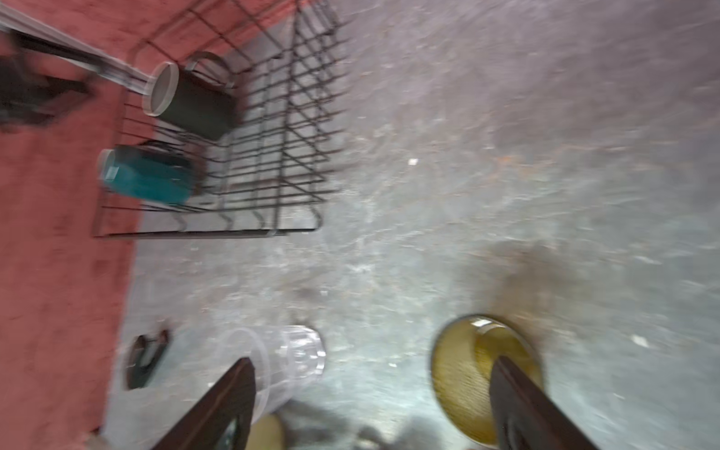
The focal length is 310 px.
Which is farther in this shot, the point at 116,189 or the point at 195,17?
the point at 195,17

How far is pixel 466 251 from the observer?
11.67 inches

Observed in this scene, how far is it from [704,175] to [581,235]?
8.5 cm

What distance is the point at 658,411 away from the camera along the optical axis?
213 mm

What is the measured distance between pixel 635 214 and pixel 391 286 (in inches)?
8.59

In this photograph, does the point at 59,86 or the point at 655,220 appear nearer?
the point at 655,220

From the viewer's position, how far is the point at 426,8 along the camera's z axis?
1.169 feet

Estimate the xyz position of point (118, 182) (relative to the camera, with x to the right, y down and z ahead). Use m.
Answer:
(-0.367, -0.062, 0.473)

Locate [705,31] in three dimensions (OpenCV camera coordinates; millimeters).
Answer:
(264, -138, 217)

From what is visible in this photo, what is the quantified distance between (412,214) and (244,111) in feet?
1.216

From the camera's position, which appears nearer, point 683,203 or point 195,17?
point 683,203

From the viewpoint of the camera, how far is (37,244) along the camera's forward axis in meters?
0.613

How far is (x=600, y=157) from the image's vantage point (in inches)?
9.65

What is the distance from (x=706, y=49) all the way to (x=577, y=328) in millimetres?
220

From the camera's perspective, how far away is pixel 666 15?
230mm

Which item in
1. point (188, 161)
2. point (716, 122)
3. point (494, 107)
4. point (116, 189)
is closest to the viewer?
point (716, 122)

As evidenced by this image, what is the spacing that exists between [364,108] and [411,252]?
18.5 cm

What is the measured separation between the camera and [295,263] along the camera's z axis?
41.9cm

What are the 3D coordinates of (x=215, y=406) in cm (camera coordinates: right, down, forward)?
(-3.5, 4.1, 7.8)

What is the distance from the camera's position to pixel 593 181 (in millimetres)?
246

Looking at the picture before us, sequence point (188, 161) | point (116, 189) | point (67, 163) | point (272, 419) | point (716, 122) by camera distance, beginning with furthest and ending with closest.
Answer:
point (67, 163) > point (188, 161) > point (116, 189) > point (272, 419) > point (716, 122)

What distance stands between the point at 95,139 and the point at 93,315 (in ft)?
1.173

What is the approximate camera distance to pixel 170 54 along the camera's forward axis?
0.665 meters
